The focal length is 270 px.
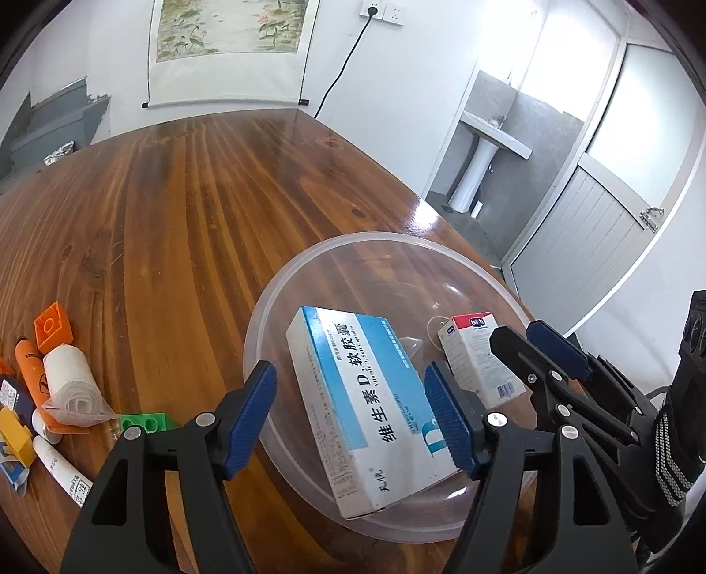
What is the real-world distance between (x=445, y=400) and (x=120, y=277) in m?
0.256

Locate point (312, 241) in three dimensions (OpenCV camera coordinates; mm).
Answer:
(-34, -51, 253)

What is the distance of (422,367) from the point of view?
190 mm

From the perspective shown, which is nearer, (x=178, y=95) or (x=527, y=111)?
(x=178, y=95)

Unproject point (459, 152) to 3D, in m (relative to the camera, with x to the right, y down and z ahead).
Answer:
(0.864, -1.120, 1.788)

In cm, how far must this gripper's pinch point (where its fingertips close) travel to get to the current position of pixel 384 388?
2.3

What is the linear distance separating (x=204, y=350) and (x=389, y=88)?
1.126m

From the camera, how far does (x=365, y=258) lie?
0.220 m

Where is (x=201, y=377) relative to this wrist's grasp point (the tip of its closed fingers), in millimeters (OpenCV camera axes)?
(-94, 18, 20)

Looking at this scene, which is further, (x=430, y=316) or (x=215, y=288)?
(x=430, y=316)

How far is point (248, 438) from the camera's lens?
7.8cm

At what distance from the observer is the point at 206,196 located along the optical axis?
26.6cm

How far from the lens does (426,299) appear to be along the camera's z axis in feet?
0.770

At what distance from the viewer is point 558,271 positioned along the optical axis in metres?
1.048

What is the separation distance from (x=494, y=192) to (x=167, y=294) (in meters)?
2.200

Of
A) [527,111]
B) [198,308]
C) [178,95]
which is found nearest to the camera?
[198,308]

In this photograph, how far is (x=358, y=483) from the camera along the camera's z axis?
9.1 centimetres

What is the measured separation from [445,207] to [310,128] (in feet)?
5.807

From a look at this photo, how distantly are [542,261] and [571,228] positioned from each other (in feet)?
0.893

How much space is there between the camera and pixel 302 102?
88.3 cm

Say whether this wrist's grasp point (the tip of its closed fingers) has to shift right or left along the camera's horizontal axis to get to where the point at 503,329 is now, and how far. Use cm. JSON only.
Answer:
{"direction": "right", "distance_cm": 8.8}

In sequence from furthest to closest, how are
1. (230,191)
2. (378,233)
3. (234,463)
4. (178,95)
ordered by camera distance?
(178,95) → (230,191) → (378,233) → (234,463)

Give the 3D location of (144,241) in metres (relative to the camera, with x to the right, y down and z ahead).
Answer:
(-0.199, -0.053, 0.206)

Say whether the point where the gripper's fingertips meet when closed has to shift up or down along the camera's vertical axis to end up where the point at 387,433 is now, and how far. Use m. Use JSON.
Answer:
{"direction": "down", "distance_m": 0.028}

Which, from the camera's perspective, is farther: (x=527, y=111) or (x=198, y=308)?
(x=527, y=111)

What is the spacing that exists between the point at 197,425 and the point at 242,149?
16.27 inches

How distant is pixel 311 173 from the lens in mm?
340
